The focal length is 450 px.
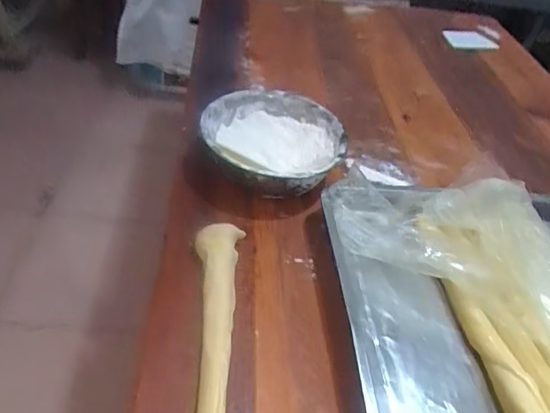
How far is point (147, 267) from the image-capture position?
4.364 feet

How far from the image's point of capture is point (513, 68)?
1216 millimetres

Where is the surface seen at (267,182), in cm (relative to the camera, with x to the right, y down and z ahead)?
(-1.1, -3.5, 64.7)

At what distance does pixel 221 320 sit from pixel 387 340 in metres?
0.206

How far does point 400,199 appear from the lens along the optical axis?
670 mm

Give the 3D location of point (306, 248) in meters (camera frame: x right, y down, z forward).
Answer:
(0.045, 0.059, 0.631)

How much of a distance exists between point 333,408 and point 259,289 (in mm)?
174

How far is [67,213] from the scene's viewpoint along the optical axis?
1.507 metres

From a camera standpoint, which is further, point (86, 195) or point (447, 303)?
point (86, 195)

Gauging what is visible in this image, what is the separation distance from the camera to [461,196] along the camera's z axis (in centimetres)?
63.0

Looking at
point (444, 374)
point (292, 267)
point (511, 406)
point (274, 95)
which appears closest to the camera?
point (511, 406)

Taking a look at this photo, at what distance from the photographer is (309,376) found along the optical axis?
1.612 ft

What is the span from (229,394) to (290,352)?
8.4cm

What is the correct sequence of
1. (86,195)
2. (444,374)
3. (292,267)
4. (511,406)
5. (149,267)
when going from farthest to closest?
(86,195) → (149,267) → (292,267) → (444,374) → (511,406)

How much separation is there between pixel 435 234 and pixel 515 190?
0.136 meters

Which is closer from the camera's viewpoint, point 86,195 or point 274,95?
point 274,95

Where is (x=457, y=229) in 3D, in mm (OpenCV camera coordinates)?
(255, 32, 623)

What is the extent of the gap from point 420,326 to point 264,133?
42.2 cm

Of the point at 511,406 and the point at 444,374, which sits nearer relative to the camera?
the point at 511,406

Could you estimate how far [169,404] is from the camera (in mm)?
444

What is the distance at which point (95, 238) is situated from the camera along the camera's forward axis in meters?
1.499

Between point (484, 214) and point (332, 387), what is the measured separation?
322 millimetres

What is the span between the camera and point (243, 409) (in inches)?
18.01
